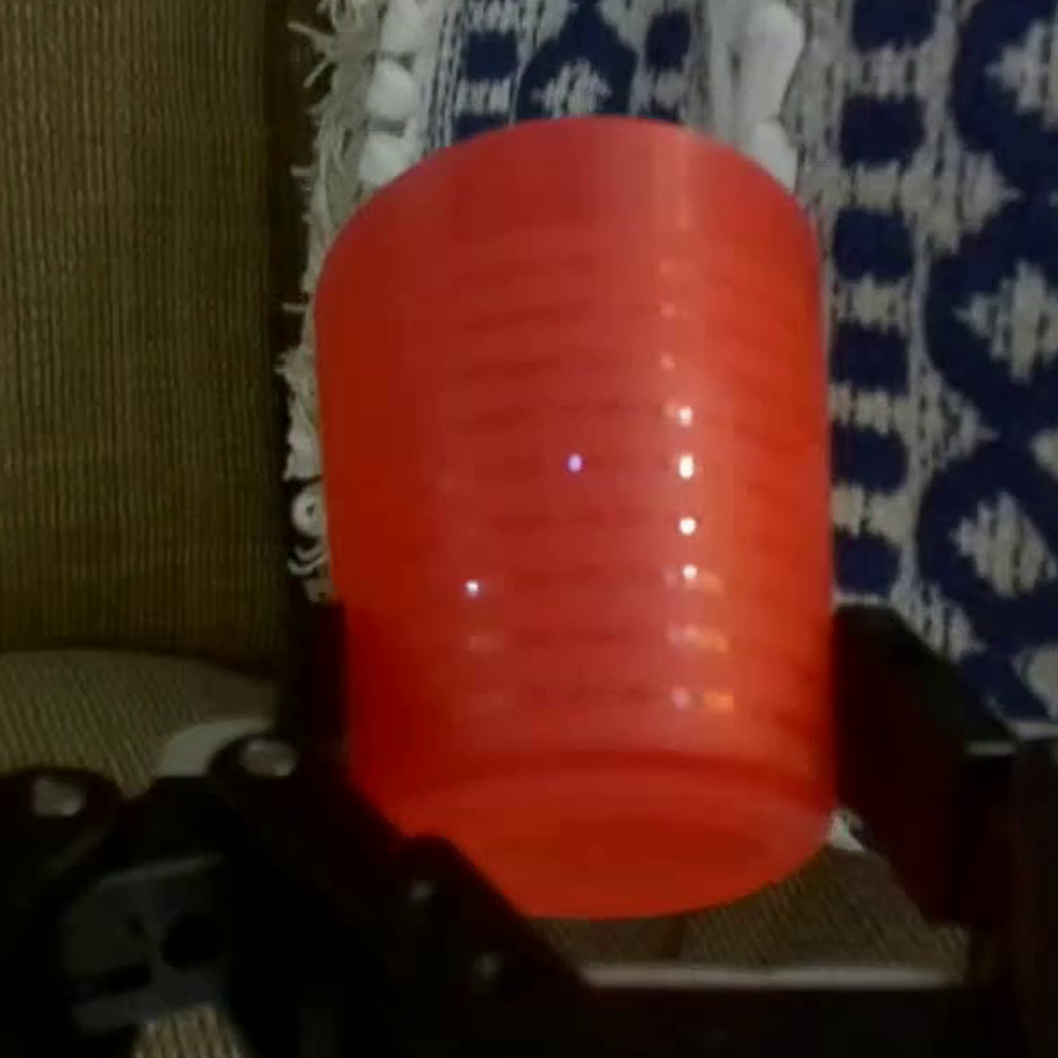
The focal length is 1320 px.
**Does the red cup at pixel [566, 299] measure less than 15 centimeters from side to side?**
yep

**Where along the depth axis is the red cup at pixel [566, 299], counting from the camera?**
Roughly 15.1 centimeters.

